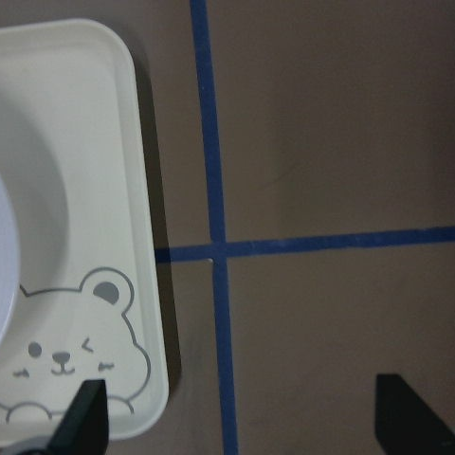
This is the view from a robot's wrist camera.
How far left or right of the fingertips is the tray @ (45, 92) in inches?
4.6 to the left
tcp to the tray along the approach axis, how far
Measure in inches.
5.6
Gripper vs the tray in the camera picture: move up or move down to point straight at it?
up
